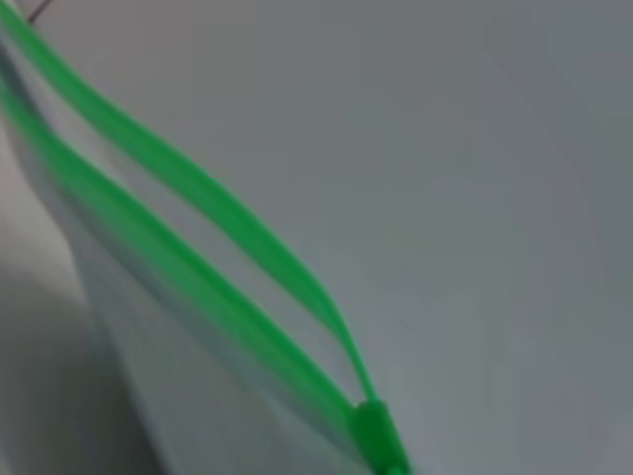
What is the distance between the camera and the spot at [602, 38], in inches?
18.6
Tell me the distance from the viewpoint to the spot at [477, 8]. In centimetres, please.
50.5
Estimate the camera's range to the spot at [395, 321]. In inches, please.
19.6
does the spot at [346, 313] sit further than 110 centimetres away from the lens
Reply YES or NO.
NO
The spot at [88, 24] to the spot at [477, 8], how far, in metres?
0.224
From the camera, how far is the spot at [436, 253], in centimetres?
49.5
